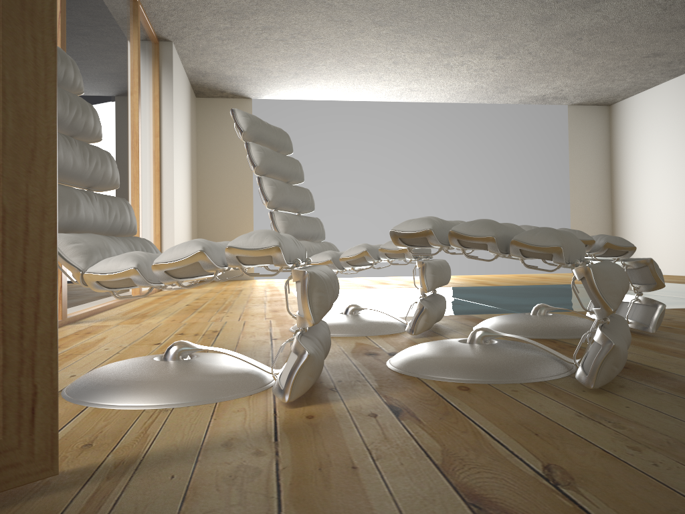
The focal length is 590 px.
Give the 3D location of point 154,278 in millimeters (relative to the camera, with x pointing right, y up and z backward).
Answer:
(-443, -92, -1399)

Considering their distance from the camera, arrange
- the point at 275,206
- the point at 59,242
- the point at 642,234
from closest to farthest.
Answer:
the point at 59,242 < the point at 275,206 < the point at 642,234

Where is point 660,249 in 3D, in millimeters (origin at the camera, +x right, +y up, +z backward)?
(4110, -139, -7661)

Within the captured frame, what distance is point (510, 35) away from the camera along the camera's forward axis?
5.81 metres

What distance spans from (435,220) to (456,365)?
40 centimetres

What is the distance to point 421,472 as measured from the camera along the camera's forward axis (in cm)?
91

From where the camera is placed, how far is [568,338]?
2246mm

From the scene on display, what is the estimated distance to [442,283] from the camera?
8.20ft

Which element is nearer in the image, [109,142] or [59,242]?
[59,242]

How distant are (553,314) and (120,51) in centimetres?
350

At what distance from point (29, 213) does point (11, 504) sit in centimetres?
40

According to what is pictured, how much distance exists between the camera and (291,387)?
4.20 feet

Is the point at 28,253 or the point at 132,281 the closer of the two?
the point at 28,253

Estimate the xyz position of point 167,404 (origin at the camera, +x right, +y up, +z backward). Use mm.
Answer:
(-388, -367, -1317)

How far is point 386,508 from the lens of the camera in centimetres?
78

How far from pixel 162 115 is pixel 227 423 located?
5137mm

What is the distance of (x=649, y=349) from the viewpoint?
1990mm

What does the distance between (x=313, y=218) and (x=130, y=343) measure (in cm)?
101

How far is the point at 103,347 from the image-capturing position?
221 centimetres

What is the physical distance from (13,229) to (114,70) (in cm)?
363

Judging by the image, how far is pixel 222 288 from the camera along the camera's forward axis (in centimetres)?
606

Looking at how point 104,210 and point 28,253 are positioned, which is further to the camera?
point 104,210

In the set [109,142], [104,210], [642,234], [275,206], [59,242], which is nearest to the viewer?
[59,242]
